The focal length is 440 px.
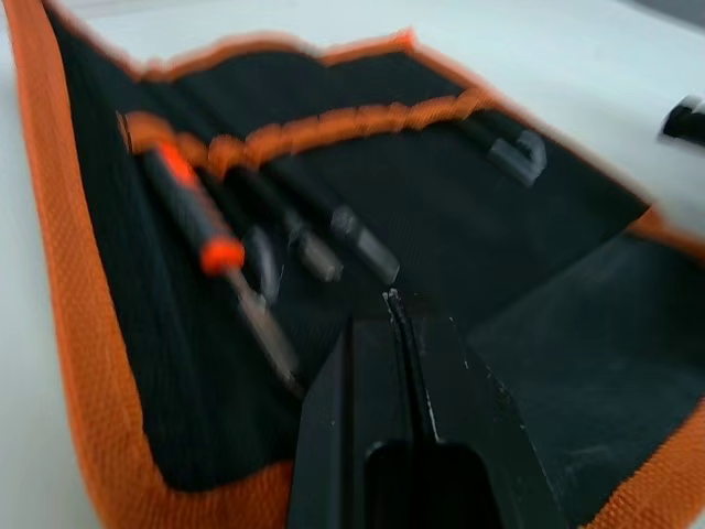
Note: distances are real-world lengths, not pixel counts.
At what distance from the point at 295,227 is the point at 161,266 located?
0.038 meters

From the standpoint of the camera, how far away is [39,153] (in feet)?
0.343

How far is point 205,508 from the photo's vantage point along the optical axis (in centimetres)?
6.5

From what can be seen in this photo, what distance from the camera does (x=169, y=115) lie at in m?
0.156

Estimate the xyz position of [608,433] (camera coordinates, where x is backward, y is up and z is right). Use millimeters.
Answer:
(-95, -38, 57)

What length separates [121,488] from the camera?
0.209ft

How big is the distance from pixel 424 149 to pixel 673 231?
0.103m

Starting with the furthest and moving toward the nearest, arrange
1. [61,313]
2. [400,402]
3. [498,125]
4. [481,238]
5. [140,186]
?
[498,125] > [481,238] > [140,186] > [61,313] > [400,402]

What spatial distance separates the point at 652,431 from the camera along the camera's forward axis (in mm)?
95

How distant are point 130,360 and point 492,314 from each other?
9.0cm

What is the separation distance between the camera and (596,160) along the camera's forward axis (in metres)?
0.193

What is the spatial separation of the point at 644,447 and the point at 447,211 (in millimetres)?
86

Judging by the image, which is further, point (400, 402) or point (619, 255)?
point (619, 255)

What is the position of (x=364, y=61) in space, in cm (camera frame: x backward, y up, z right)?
(-22.0, 10.2, 0.6)

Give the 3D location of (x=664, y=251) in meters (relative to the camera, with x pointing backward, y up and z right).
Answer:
(-0.159, 0.004, 0.116)

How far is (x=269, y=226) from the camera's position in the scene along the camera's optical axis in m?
0.125

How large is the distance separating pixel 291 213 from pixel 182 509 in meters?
0.082

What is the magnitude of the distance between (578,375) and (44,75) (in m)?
0.164

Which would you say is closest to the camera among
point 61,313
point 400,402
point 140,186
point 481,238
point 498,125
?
point 400,402

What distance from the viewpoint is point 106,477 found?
2.55 inches

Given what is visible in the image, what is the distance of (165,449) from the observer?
68mm

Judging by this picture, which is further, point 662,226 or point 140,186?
point 662,226

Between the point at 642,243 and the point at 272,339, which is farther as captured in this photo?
the point at 642,243
